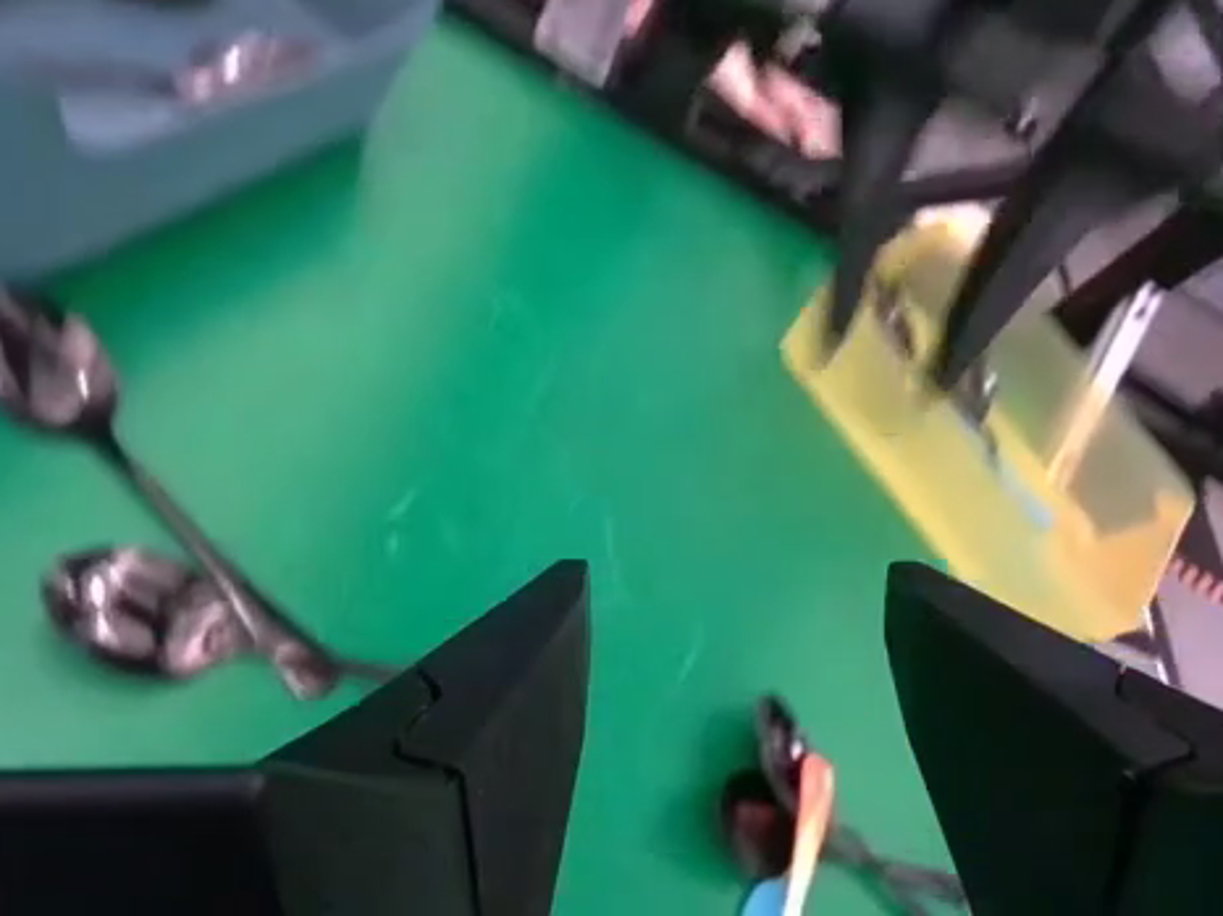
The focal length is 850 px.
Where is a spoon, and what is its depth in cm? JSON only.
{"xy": [137, 610], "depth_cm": 25.3}
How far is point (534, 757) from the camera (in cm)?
7.7
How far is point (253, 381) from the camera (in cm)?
32.6
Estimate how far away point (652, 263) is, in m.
0.488
